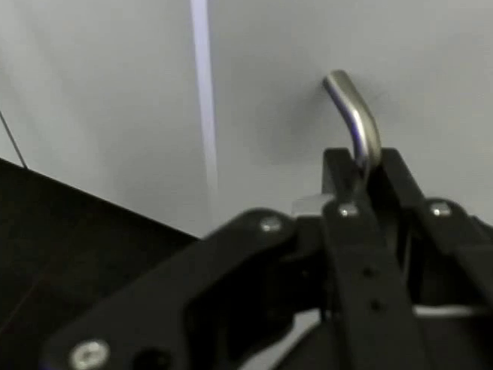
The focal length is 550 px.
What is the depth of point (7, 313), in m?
1.008
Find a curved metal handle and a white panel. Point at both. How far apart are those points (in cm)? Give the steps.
Curved metal handle: pixel (351, 108), depth ≈ 14.5 cm
White panel: pixel (451, 62), depth ≈ 16.0 cm
Offset in the image plane ≈ 3.4 cm
Depth offset = 16.0 - 14.5 = 1.5 cm
Total distance = √(offset in the image plane² + depth offset²) = √(3.4² + 1.5²) = 3.7 cm
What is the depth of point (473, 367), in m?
0.084
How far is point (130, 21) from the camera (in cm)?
61.5
